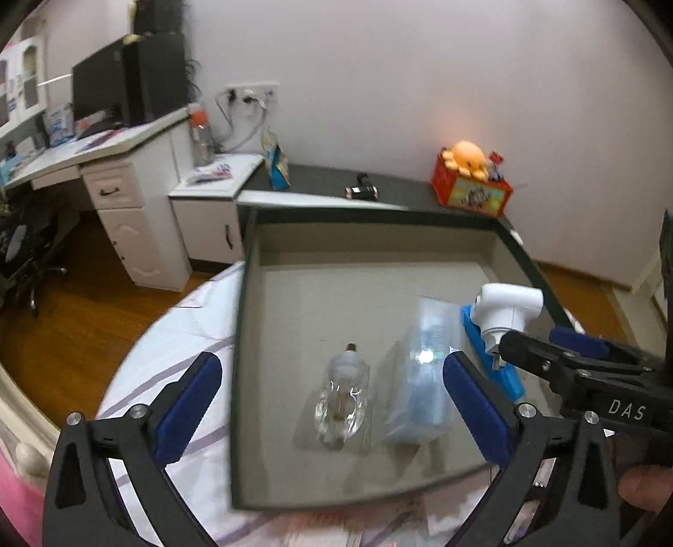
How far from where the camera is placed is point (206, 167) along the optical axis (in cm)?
99.2

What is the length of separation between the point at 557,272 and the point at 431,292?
6.540 feet

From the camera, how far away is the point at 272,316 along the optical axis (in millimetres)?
220

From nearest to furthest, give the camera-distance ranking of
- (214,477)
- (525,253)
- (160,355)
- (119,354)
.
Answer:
(214,477), (160,355), (525,253), (119,354)

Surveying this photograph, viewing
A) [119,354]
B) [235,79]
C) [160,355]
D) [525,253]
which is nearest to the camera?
[160,355]

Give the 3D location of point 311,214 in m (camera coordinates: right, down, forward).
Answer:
(-0.023, -0.055, 0.246)

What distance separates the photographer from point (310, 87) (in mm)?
914

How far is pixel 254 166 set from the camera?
105.2cm

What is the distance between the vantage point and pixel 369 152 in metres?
1.112

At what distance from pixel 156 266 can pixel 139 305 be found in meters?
0.237

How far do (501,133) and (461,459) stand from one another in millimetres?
1323

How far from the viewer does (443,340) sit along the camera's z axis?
0.149 metres

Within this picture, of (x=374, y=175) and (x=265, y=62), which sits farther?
(x=374, y=175)

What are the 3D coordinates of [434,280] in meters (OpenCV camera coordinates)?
(0.104, 0.007, 0.270)

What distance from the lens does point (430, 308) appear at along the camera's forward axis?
162 millimetres

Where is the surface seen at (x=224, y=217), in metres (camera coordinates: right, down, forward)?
(-0.430, -0.216, 0.951)

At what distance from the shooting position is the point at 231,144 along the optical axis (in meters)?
1.089

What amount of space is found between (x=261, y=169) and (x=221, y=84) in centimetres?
46.8

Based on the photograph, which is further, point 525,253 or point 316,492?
point 525,253

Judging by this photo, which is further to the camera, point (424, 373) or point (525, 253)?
point (525, 253)

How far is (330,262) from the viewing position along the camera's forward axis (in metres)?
0.271

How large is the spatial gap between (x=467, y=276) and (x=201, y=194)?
93.2 centimetres

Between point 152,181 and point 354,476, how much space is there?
1036 millimetres
